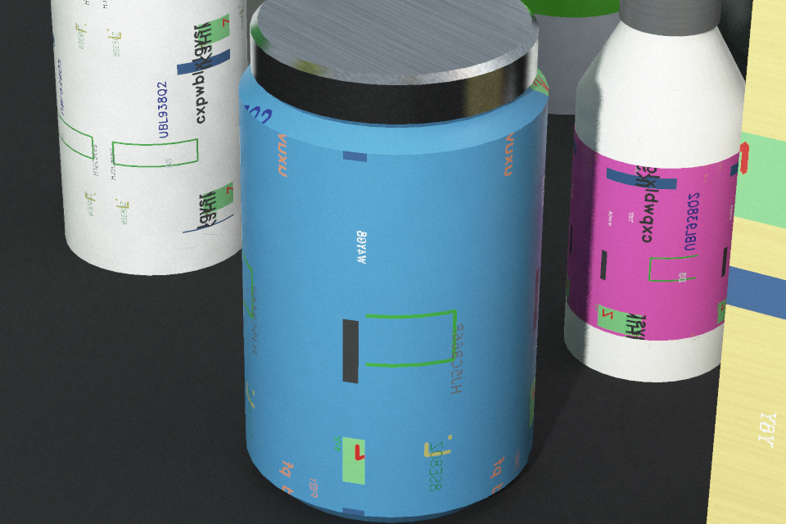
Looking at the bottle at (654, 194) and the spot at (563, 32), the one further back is the spot at (563, 32).
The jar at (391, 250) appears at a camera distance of 63 centimetres.
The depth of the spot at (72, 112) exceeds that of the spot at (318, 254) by 15 centimetres.
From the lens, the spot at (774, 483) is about 62 centimetres away.
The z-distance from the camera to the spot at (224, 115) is 79 centimetres.
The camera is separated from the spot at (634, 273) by 73 centimetres.
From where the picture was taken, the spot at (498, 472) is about 68 centimetres away.
